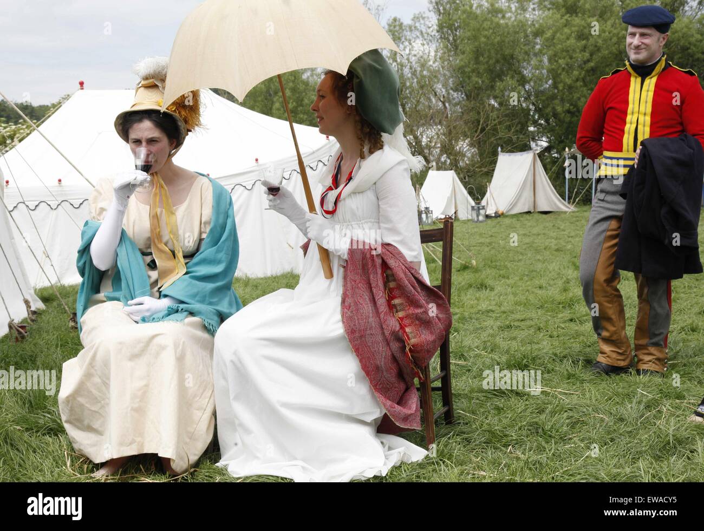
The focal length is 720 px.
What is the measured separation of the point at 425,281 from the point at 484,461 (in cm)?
75

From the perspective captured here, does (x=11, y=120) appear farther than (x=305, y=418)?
Yes

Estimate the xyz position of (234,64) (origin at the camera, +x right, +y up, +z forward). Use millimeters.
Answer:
(-411, 703, 2506)

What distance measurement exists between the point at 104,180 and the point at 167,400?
3.86 feet

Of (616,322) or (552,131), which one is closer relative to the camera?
(616,322)

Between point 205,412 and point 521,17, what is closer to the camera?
point 205,412

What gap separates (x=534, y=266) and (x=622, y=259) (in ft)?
15.5

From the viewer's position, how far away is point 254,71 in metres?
2.47

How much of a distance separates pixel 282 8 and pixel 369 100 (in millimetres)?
478

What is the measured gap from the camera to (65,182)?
8.89 m

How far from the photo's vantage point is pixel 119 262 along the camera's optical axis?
10.1ft

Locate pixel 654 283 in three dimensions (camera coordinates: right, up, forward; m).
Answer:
(1.69, -0.10, 4.02)

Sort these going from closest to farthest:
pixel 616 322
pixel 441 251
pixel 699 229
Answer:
pixel 616 322, pixel 441 251, pixel 699 229

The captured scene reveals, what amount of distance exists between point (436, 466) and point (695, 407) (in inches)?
57.6

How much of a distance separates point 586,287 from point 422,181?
19.4 meters

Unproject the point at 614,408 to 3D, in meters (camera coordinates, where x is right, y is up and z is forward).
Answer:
(1.24, -0.67, 3.38)

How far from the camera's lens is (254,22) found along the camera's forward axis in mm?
2557

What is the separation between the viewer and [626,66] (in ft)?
13.2

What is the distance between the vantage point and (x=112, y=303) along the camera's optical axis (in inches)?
122

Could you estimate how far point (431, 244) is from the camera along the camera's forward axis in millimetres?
10531

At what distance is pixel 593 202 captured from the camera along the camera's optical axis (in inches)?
165

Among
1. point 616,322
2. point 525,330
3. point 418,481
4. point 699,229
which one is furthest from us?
point 699,229

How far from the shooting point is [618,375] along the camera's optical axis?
156 inches
